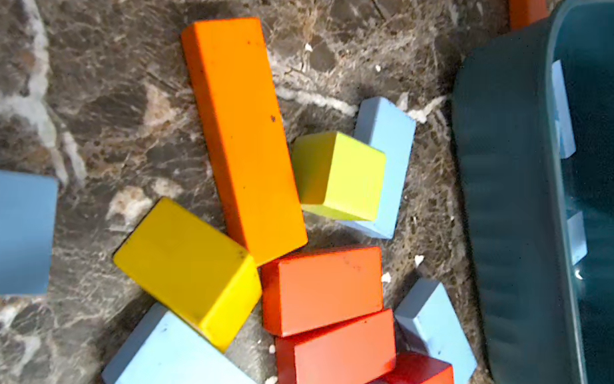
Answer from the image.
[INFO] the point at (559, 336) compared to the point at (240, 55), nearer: the point at (240, 55)
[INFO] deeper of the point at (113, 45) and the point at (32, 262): the point at (113, 45)
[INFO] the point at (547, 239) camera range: 23.0 cm
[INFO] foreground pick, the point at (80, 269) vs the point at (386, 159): the point at (80, 269)
